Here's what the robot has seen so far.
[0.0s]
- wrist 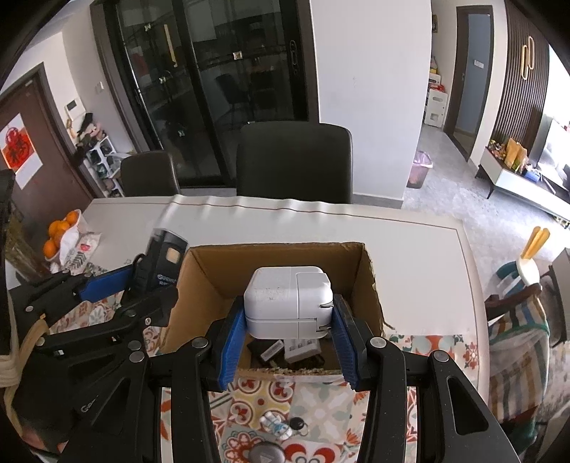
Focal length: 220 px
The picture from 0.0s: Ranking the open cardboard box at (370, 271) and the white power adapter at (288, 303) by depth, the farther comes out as the open cardboard box.
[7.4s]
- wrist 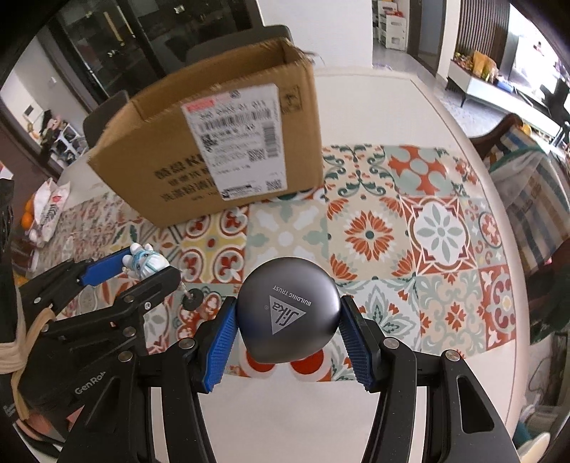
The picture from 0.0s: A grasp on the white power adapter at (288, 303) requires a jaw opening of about 1.7 in.
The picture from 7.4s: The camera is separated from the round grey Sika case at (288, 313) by 3.9 in.
